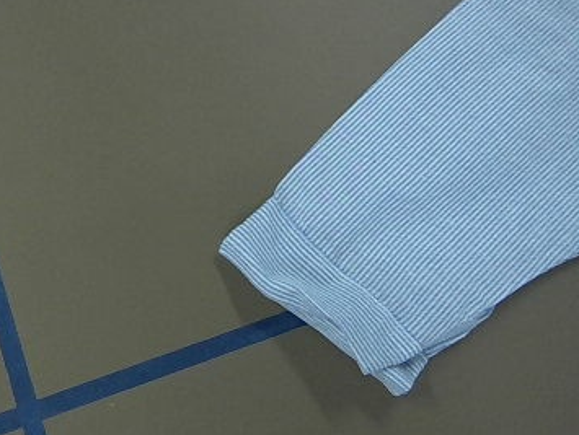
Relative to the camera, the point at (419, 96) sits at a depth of 421 mm.
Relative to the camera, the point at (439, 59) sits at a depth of 428 mm.
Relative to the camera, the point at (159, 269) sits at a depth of 386 mm.
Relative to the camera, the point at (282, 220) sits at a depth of 396 mm.
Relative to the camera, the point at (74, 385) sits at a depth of 371 mm.
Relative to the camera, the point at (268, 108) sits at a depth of 409 mm.
